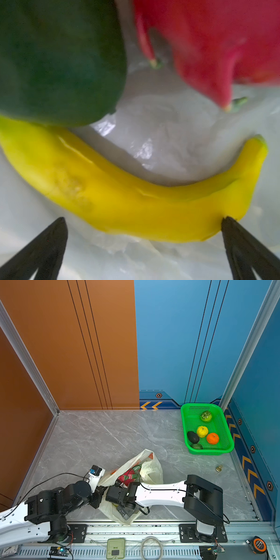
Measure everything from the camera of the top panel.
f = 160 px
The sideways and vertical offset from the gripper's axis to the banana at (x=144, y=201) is 0.0in right and 0.4in up.
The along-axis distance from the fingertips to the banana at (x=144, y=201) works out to 0.3in.
